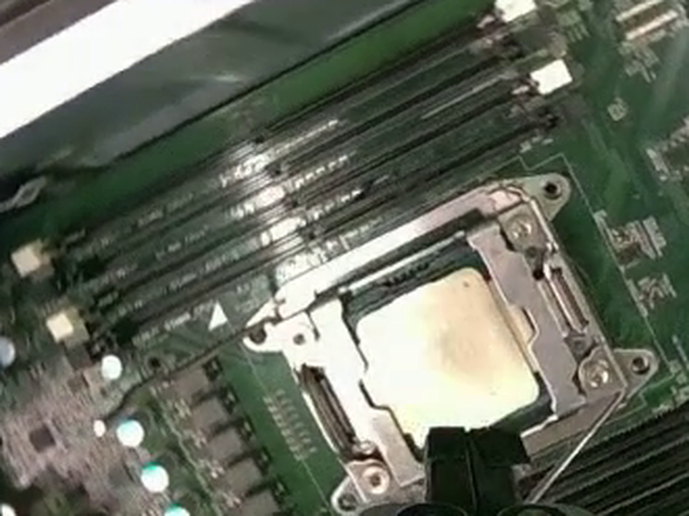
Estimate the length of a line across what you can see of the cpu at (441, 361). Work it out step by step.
Real span ≈ 4.5 cm
Edge pixels: (372, 397), (511, 327)
Span in pixels = √((511 − 372)² + (397 − 327)²) = 156 px
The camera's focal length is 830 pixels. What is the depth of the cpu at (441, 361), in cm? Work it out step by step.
Depth = focal length × real span ÷ span in pixels = 830 × 4.5 ÷ 156 = 23.9 cm
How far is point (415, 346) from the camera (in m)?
0.233
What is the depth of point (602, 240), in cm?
23.5
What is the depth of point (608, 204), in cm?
23.4
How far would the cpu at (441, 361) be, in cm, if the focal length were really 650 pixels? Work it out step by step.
Depth = focal length × real span ÷ span in pixels = 650 × 4.5 ÷ 156 = 18.8 cm
